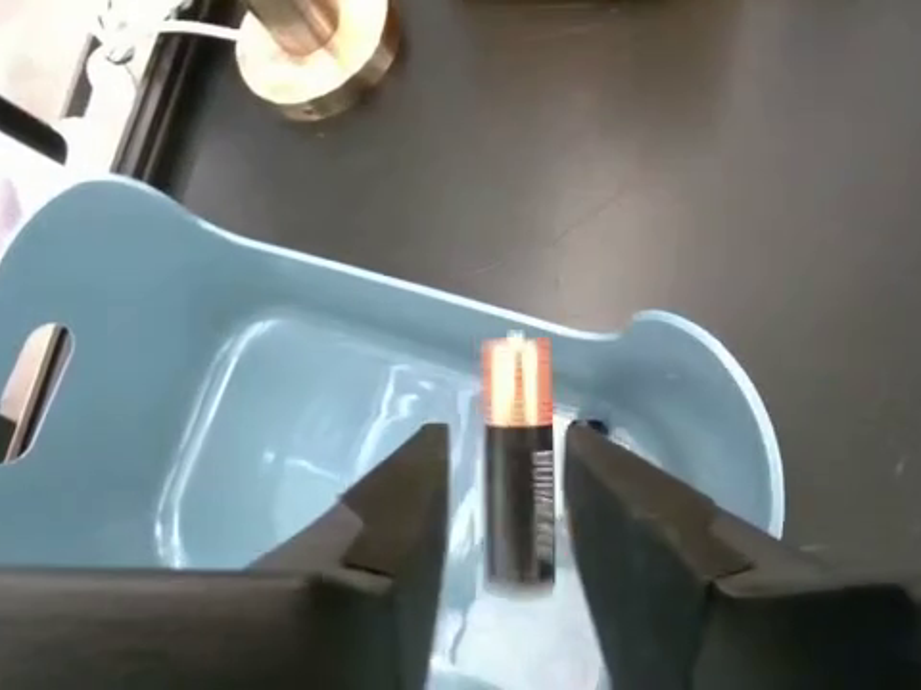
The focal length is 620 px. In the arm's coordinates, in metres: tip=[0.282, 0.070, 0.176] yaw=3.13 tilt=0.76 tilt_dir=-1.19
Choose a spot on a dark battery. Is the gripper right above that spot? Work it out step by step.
Dark battery: pixel (517, 503)
Spot straight below the gripper: (508, 459)
Offset right in the picture ≈ 0.002 m
Offset up in the picture ≈ -0.008 m
Picture right, in the arm's axes = (cos(yaw), sin(yaw)) = (cos(3.13), sin(3.13)) = (-1.000, 0.012)
Picture up, in the arm's axes = (-sin(yaw), cos(yaw)) = (-0.012, -1.000)
Move = offset right · picture right + offset up · picture up = 0.002 · (-1.000, 0.012) + (-0.008) · (-0.012, -1.000) = (-0.002, 0.008) m
Goal = tip + move = (0.282, 0.070) + (-0.002, 0.008) = (0.280, 0.078) m
Length of the move = √((-0.002)² + 0.008²) = 0.008 m
Lined up (within 0.02 m)? 0.008 < 0.02, so yes
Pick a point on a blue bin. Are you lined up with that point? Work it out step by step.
Blue bin: pixel (273, 422)
Spot straight below the gripper: (508, 459)
Offset right in the picture ≈ -0.174 m
Offset up in the picture ≈ 0.057 m
Picture right, in the arm's axes = (cos(yaw), sin(yaw)) = (cos(3.13), sin(3.13)) = (-1.000, 0.012)
Picture up, in the arm's axes = (-sin(yaw), cos(yaw)) = (-0.012, -1.000)
Move = offset right · picture right + offset up · picture up = -0.174 · (-1.000, 0.012) + 0.057 · (-0.012, -1.000) = (0.173, -0.059) m
Goal = tip + move = (0.282, 0.070) + (0.173, -0.059) = (0.455, 0.011) m
Length of the move = √(0.173² + (-0.059)²) = 0.183 m
Lined up (within 0.02 m)? 0.183 ≥ 0.02, so no
